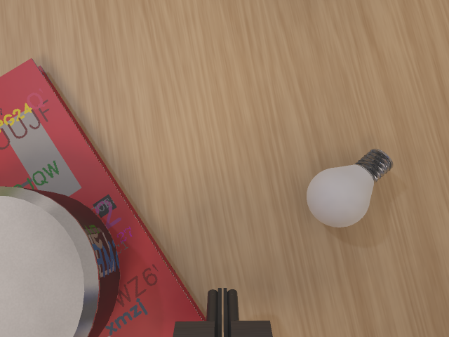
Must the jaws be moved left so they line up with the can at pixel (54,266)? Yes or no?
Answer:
Yes.
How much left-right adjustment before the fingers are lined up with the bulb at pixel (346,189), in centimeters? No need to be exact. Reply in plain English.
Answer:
The horizontal offset in the image from the tool tip to the bulb at pixel (346,189) is 6 centimeters to the right.
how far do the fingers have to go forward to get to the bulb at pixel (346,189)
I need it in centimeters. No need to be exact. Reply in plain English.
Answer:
Depth-wise, along the approach, the bulb at pixel (346,189) lies in front of the fingers by 2 centimeters.
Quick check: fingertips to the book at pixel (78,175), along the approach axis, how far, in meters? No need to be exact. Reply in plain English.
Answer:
The remaining forward travel before the fingers are even with the book at pixel (78,175) is 0.04 meters.
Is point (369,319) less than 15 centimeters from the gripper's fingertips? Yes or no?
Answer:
Yes.
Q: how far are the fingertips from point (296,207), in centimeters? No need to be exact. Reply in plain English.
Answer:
Right now, point (296,207) is 6 centimeters from the gripper tips.
